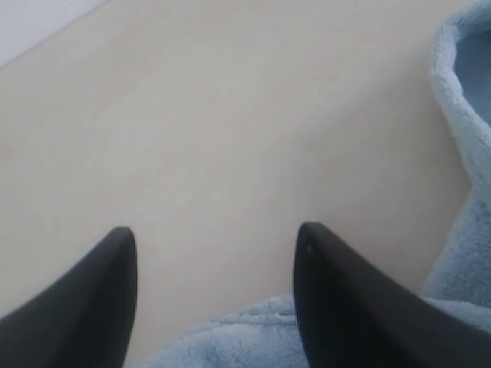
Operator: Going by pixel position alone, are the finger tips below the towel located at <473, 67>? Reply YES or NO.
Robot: YES
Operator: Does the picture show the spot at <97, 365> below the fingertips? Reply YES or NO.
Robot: YES
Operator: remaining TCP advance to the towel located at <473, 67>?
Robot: 0.160 metres
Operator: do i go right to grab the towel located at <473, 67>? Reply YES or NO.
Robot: YES
